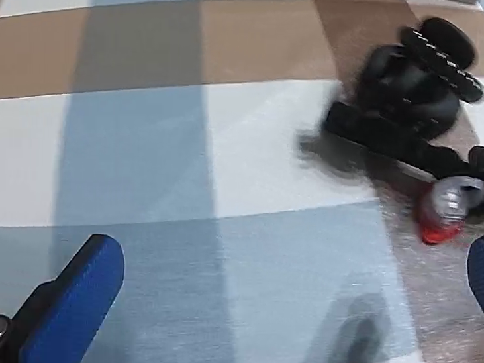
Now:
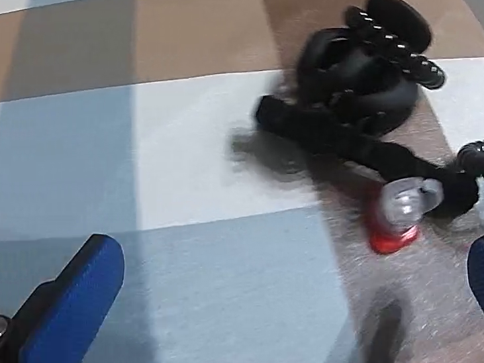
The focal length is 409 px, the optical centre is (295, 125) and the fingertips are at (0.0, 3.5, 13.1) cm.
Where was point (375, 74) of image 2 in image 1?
[428, 87]
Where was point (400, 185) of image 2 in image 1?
[449, 183]
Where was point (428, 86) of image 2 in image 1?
[468, 100]
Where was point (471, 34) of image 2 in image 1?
out of view
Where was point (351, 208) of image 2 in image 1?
[404, 204]
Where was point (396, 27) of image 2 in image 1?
[447, 47]
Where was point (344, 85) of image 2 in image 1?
[402, 96]
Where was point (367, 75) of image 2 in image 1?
[422, 88]
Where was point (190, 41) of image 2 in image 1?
[255, 48]
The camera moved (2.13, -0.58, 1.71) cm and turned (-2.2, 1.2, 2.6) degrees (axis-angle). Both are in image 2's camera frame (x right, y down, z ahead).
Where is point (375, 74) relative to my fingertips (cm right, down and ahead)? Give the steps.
In image 1: (428, 87)
Lens distortion: too large to triangulate
Estimated depth ≈ 14.4 cm
Right of the camera = (x - centre x) * depth / focal length = (375 - 295) * 14.4 / 409 = 2.8 cm
Down from the camera = (y - centre y) * depth / focal length = (74 - 125) * 14.4 / 409 = -1.8 cm
From the fingertips = (right, down, depth) - fingertips = (2.8, -1.8, 14.4) - (0.0, 3.5, 13.1) = (2.8, -5.3, 1.3) cm
Would closing now pinch that exact spot? no
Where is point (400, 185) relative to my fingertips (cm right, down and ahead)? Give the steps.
In image 1: (449, 183)
Lens distortion: too large to triangulate
Estimated depth ≈ 13.0 cm
Right of the camera ≈ 3.5 cm
Down from the camera ≈ 2.0 cm
From the fingertips = (right, down, depth) - fingertips = (3.5, 2.0, 13.0) - (0.0, 3.5, 13.1) = (3.5, -1.5, -0.1) cm
Would closing now pinch that exact spot? maybe
